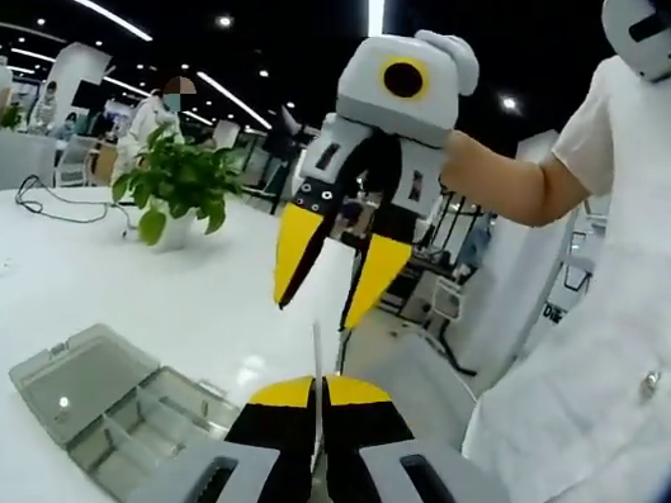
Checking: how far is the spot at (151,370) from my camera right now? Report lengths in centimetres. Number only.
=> 22.2
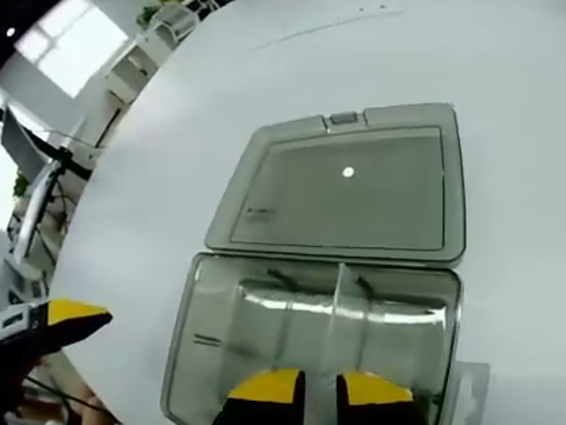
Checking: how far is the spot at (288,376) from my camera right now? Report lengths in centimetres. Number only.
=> 9.4
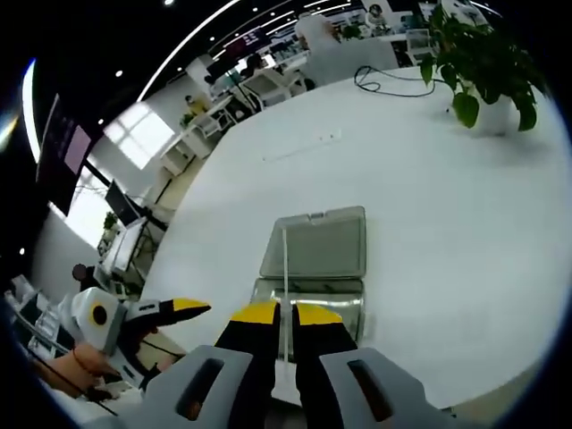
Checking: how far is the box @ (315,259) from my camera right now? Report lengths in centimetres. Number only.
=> 27.9
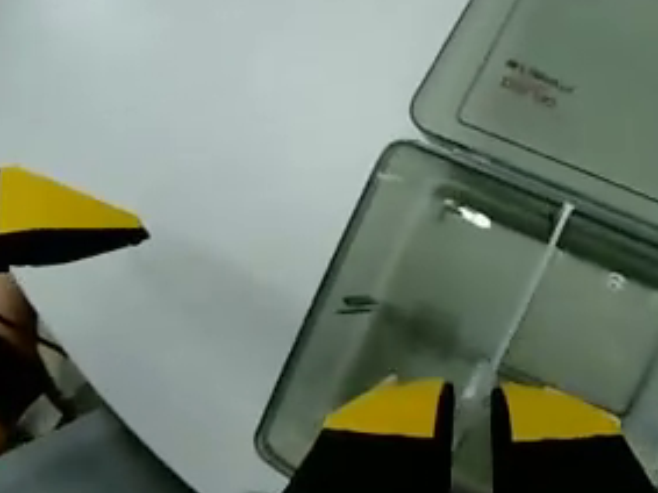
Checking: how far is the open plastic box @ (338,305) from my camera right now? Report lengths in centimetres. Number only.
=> 16.1
